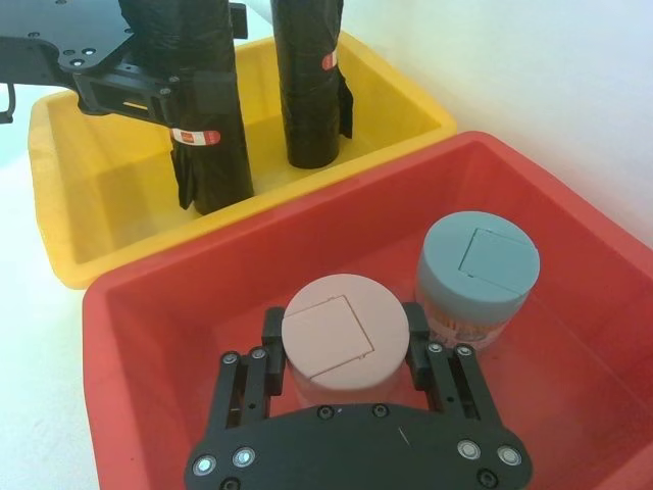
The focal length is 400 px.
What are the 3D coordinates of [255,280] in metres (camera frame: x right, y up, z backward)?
(-0.041, -0.020, -0.226)

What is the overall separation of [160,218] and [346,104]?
0.533ft

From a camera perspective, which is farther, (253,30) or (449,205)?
(253,30)

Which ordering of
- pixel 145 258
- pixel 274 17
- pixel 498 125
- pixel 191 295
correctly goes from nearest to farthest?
1. pixel 145 258
2. pixel 191 295
3. pixel 274 17
4. pixel 498 125

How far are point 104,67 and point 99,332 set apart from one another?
12.2 centimetres

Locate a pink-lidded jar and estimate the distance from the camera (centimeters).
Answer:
[340, 336], 15.4 centimeters

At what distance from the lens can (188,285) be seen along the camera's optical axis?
7.99 inches

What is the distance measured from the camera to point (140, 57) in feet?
0.65

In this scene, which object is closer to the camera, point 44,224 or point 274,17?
point 44,224

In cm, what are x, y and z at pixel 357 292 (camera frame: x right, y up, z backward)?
(1.2, -1.9, -16.3)

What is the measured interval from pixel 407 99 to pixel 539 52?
7.9 cm

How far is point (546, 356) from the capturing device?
0.717 feet

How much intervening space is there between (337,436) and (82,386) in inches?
7.33

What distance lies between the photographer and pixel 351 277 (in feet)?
0.55

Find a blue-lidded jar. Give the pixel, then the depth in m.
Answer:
(478, 260), 0.166 m

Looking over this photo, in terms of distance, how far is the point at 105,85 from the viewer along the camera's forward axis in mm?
189

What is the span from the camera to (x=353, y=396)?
0.483ft

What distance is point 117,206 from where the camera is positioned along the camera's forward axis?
30.2 centimetres

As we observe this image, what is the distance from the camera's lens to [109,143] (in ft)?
1.02
